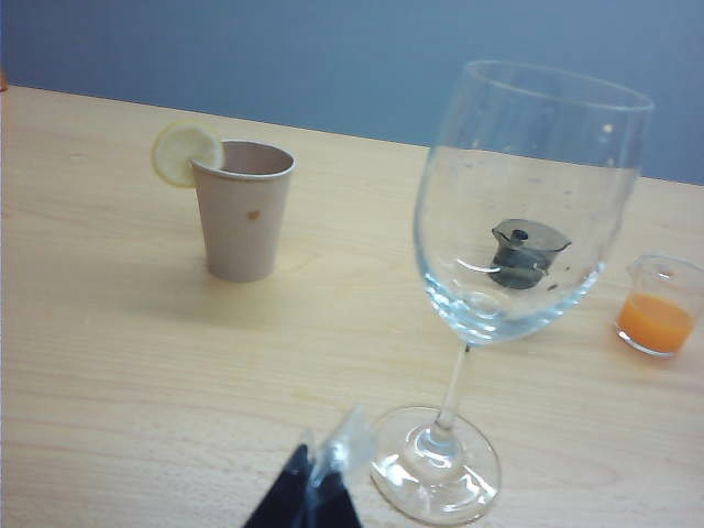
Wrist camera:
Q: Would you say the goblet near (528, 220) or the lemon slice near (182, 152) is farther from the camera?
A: The lemon slice.
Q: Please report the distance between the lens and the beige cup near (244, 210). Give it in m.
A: 0.352 m.
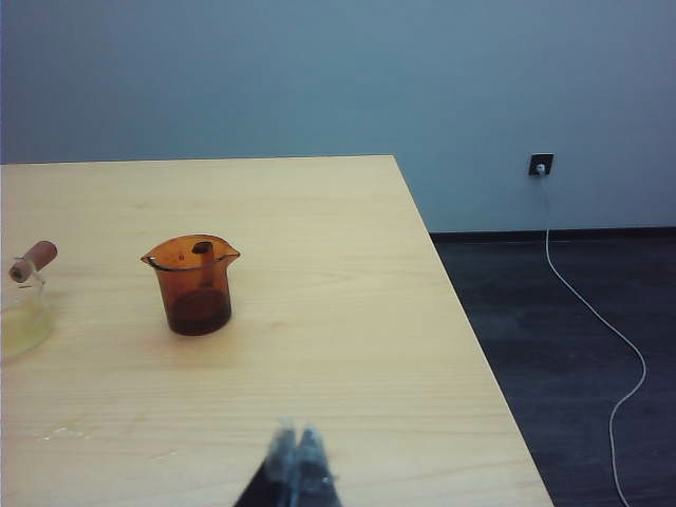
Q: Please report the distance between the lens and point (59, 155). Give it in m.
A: 1.678 m.
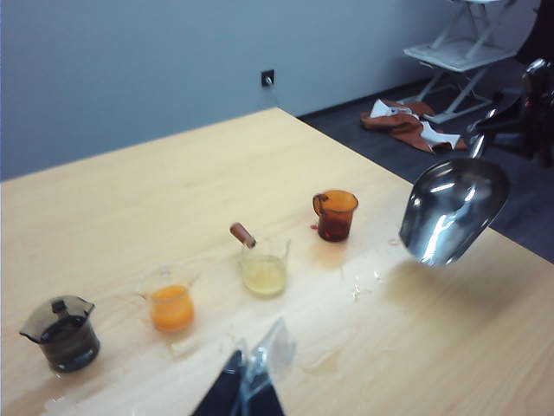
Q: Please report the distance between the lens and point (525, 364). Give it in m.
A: 0.446 m.
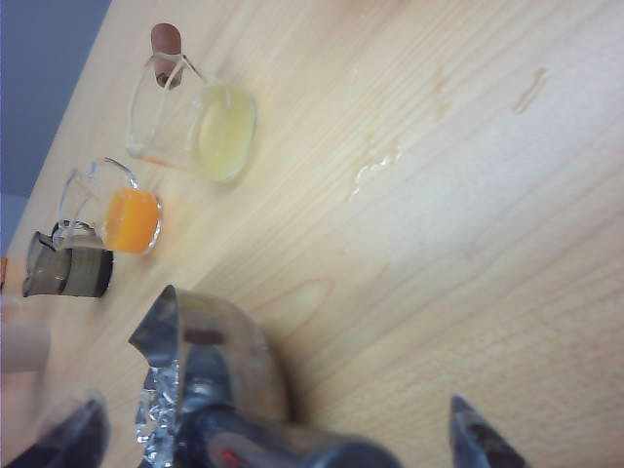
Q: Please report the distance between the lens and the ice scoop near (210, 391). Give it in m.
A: 0.150 m.
